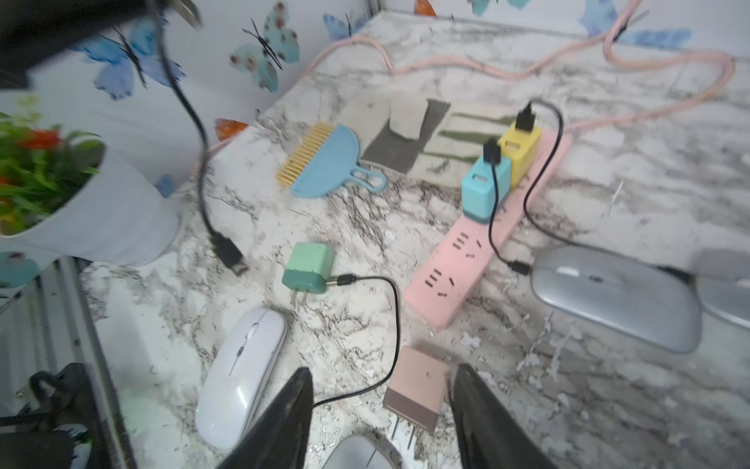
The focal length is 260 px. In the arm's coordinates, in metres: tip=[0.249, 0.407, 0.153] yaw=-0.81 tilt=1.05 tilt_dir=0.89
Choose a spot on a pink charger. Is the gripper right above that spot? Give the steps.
Pink charger: at (416, 385)
Going straight down, the gripper lands at: (412, 399)
Error right in the image ≈ 0.003 m
Error up in the image ≈ 0.008 m
Image right, in the arm's axes = (cos(yaw), sin(yaw)) = (cos(-0.81), sin(-0.81)) = (0.689, -0.724)
Image up, in the arm's axes = (-sin(yaw), cos(yaw)) = (0.724, 0.689)
Move = error right · image right + error up · image up = 0.003 · (0.689, -0.724) + 0.008 · (0.724, 0.689) = (0.008, 0.003) m
Goal = tip + move = (0.249, 0.407) + (0.008, 0.003) = (0.257, 0.410) m
Distance to move = √(0.008² + 0.003²) = 0.009 m
Lined up (within 0.02 m)? 0.009 < 0.02, so yes
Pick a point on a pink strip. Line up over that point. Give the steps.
Pink strip: at (458, 276)
Going straight down, the gripper lands at: (412, 399)
Error right in the image ≈ 0.045 m
Error up in the image ≈ 0.086 m
Image right, in the arm's axes = (cos(yaw), sin(yaw)) = (cos(-0.81), sin(-0.81)) = (0.689, -0.724)
Image up, in the arm's axes = (-sin(yaw), cos(yaw)) = (0.724, 0.689)
Move = error right · image right + error up · image up = 0.045 · (0.689, -0.724) + 0.086 · (0.724, 0.689) = (0.093, 0.027) m
Goal = tip + move = (0.249, 0.407) + (0.093, 0.027) = (0.342, 0.434) m
Distance to move = √(0.093² + 0.027²) = 0.097 m
Lined up before the move (within 0.02 m)? 0.097 ≥ 0.02, so no
